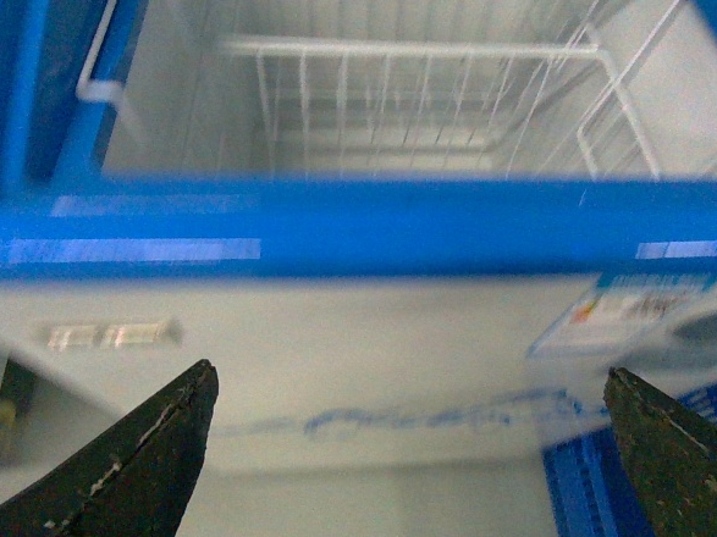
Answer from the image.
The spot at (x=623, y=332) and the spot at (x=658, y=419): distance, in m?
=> ~0.172 metres.
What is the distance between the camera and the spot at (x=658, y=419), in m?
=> ~0.082 metres.
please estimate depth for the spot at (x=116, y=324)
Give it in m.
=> ~0.204 metres.
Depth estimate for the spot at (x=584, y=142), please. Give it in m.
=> ~0.431 metres.
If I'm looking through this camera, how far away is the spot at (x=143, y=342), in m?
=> ~0.216 metres.
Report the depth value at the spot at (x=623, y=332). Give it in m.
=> ~0.235 metres.
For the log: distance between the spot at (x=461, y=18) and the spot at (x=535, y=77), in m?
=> ~0.104 metres.
